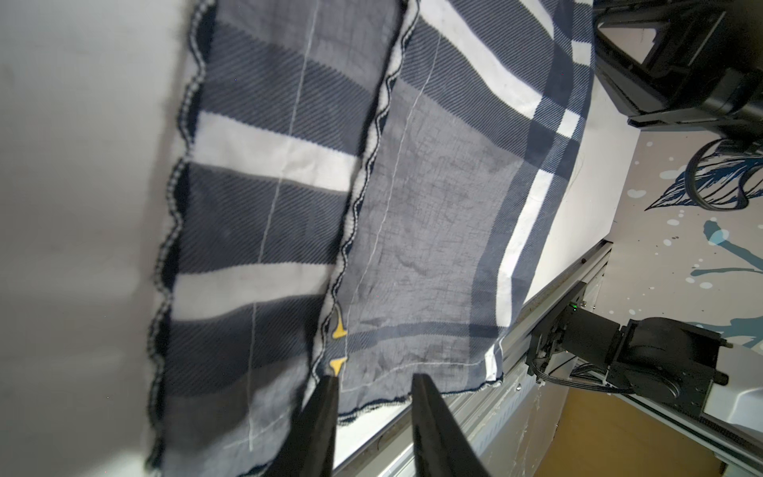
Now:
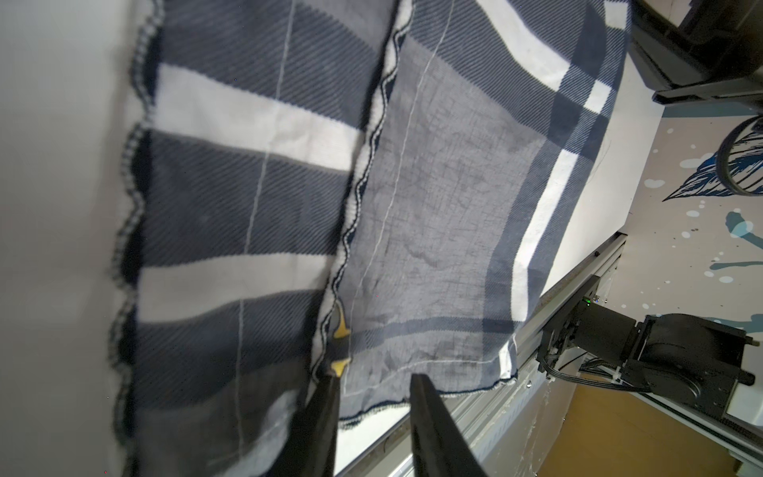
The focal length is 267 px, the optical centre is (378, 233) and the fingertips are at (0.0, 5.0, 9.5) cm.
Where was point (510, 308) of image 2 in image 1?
[494, 314]
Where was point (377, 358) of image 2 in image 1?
[371, 358]
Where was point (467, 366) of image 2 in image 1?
[454, 368]
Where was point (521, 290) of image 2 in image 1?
[505, 297]
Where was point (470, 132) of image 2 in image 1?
[454, 155]
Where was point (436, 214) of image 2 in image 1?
[424, 228]
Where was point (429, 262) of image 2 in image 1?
[419, 270]
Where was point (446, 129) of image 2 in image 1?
[433, 154]
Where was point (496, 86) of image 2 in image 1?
[476, 116]
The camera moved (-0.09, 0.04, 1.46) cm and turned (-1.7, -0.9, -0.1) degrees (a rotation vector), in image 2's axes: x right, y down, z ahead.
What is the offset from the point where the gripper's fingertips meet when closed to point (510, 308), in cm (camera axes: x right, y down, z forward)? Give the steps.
Match in image 1: (494, 314)
Lens distortion: small, but non-square pixels can throw off triangulation
Depth by eye ≈ 18.3 cm
Right of the camera ≈ 9.1 cm
Down from the camera ≈ 4.8 cm
Offset = (right, down, depth) - fingertips = (9.1, 4.8, 18.3) - (0.0, 5.0, 9.5) = (9.1, -0.2, 8.8) cm
If I closed now, would that point be between the fingertips? no
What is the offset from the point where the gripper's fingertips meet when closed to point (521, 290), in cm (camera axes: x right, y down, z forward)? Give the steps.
Match in image 1: (505, 297)
Lens distortion: small
Without the rotation = (505, 297) rotated by (1.7, 0.9, 0.1) degrees = (509, 289)
Parallax in x = 509 - 521 = -12 px
Pixels from centre = 509 - 378 = 131 px
Depth = (focal length · move right - pixels from centre · move ahead) / parallax = (267 · (-0.09) - 131 · 1.46) / (-12) = (-24.03 - 191.26) / (-12) = -215.29 / (-12) = 17.9 cm
Right of the camera ≈ 9.6 cm
Down from the camera ≈ 3.5 cm
Offset = (right, down, depth) - fingertips = (9.6, 3.5, 17.9) - (0.0, 5.0, 9.5) = (9.6, -1.5, 8.4) cm
If I closed now, would that point be between the fingertips? no
